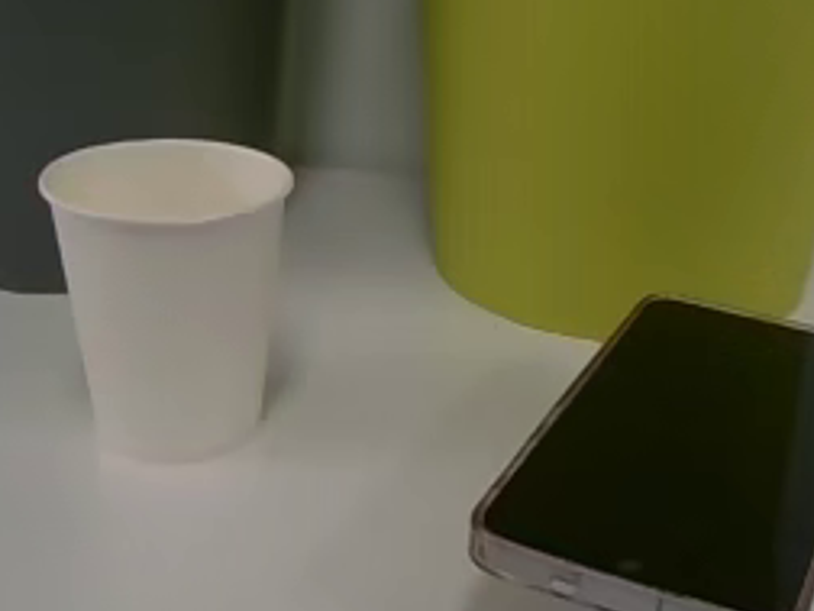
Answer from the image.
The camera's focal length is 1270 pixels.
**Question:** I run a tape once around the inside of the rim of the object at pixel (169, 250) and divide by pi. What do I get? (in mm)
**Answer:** around 64 millimeters

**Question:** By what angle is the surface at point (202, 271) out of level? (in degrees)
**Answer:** around 81°

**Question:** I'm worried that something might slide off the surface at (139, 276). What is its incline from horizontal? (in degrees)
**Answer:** around 81°

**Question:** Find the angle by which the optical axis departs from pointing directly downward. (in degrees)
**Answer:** around 65°

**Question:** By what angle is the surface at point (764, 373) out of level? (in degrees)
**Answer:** around 1°

